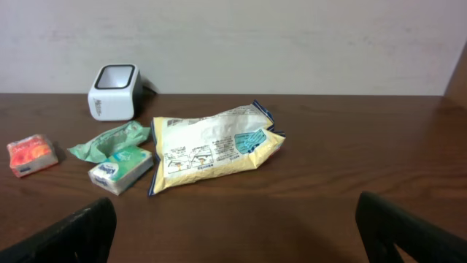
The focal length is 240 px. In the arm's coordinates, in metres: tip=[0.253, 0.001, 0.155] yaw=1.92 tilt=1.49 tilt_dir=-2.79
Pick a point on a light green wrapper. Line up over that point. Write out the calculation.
Light green wrapper: pixel (125, 136)
Going straight down, the gripper lands: below the image
Gap right in the image ≈ -0.178 m
Gap up in the image ≈ 0.270 m
Image right, in the arm's axes = (cos(yaw), sin(yaw)) = (cos(1.92), sin(1.92)) = (-0.342, 0.940)
Image up, in the arm's axes = (-sin(yaw), cos(yaw)) = (-0.940, -0.342)
Move = gap right * image right + gap up * image up = -0.178 * (-0.342, 0.940) + 0.270 * (-0.940, -0.342) = (-0.193, -0.260) m
Goal = tip + move = (0.253, 0.001) + (-0.193, -0.260) = (0.060, -0.259) m
Distance to move = sqrt((-0.193)^2 + (-0.260)^2) = 0.324 m
Lined up already (within 0.02 m)? 0.324 >= 0.02, so no
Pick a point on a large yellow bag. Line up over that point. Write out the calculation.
Large yellow bag: pixel (217, 145)
Going straight down, the gripper lands: below the image
Gap right in the image ≈ -0.021 m
Gap up in the image ≈ 0.213 m
Image right, in the arm's axes = (cos(yaw), sin(yaw)) = (cos(1.92), sin(1.92)) = (-0.342, 0.940)
Image up, in the arm's axes = (-sin(yaw), cos(yaw)) = (-0.940, -0.342)
Move = gap right * image right + gap up * image up = -0.021 * (-0.342, 0.940) + 0.213 * (-0.940, -0.342) = (-0.193, -0.093) m
Goal = tip + move = (0.253, 0.001) + (-0.193, -0.093) = (0.060, -0.092) m
Distance to move = sqrt((-0.193)^2 + (-0.093)^2) = 0.214 m
Lined up already (within 0.02 m)? 0.214 >= 0.02, so no
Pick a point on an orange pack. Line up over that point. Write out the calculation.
Orange pack: pixel (33, 156)
Going straight down, the gripper lands: below the image
Gap right in the image ≈ -0.293 m
Gap up in the image ≈ 0.213 m
Image right, in the arm's axes = (cos(yaw), sin(yaw)) = (cos(1.92), sin(1.92)) = (-0.342, 0.940)
Image up, in the arm's axes = (-sin(yaw), cos(yaw)) = (-0.940, -0.342)
Move = gap right * image right + gap up * image up = -0.293 * (-0.342, 0.940) + 0.213 * (-0.940, -0.342) = (-0.100, -0.348) m
Goal = tip + move = (0.253, 0.001) + (-0.100, -0.348) = (0.153, -0.347) m
Distance to move = sqrt((-0.100)^2 + (-0.348)^2) = 0.362 m
Lined up already (within 0.02 m)? 0.362 >= 0.02, so no
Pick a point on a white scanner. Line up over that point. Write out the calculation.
White scanner: pixel (115, 92)
Going straight down, the gripper lands: below the image
Gap right in the image ≈ -0.231 m
Gap up in the image ≈ 0.374 m
Image right, in the arm's axes = (cos(yaw), sin(yaw)) = (cos(1.92), sin(1.92)) = (-0.342, 0.940)
Image up, in the arm's axes = (-sin(yaw), cos(yaw)) = (-0.940, -0.342)
Move = gap right * image right + gap up * image up = -0.231 * (-0.342, 0.940) + 0.374 * (-0.940, -0.342) = (-0.273, -0.345) m
Goal = tip + move = (0.253, 0.001) + (-0.273, -0.345) = (-0.020, -0.344) m
Distance to move = sqrt((-0.273)^2 + (-0.345)^2) = 0.440 m
Lined up already (within 0.02 m)? 0.440 >= 0.02, so no
